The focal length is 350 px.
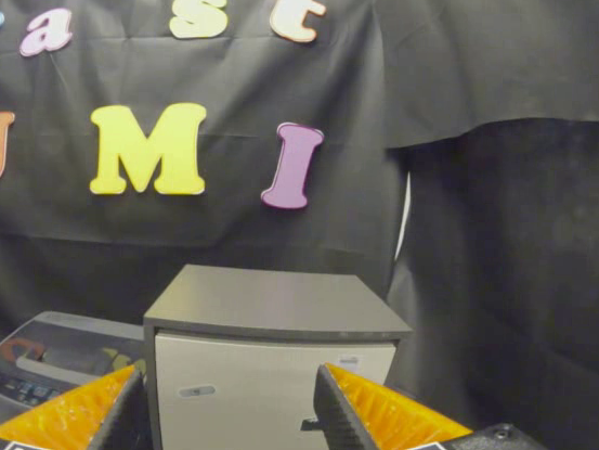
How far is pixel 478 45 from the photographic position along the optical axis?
2.021 ft

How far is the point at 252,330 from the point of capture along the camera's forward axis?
0.43 m

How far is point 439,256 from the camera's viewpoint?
0.91m

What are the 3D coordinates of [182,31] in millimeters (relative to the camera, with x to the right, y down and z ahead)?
(-353, -749, 948)

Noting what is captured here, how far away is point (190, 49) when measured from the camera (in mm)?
959

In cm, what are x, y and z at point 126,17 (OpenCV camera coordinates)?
(-56.5, -86.4, 91.2)

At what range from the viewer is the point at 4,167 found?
34.14 inches

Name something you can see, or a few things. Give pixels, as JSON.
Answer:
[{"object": "small grey top-loading washing machine", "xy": [52, 361]}]

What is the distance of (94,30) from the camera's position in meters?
0.89

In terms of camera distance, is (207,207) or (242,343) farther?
(207,207)

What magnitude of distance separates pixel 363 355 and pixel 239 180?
28.15 inches

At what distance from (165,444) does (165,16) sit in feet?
4.56

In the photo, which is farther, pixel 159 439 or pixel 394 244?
pixel 394 244

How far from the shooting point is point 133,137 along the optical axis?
0.94 metres

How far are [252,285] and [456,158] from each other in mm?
630

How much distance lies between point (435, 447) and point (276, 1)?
4.415 ft

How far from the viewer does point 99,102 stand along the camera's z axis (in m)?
0.91
